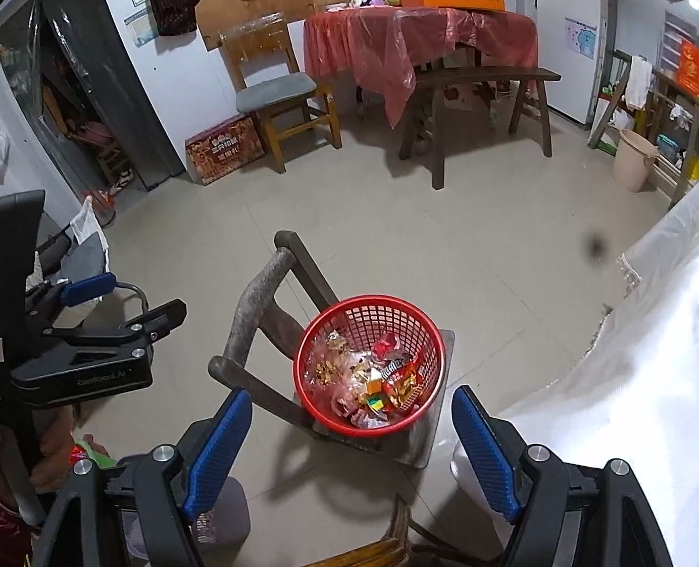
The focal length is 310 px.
pixel of the red basket:
(x=432, y=363)
camera range to the spot at pixel (x=399, y=223):
3.9 feet
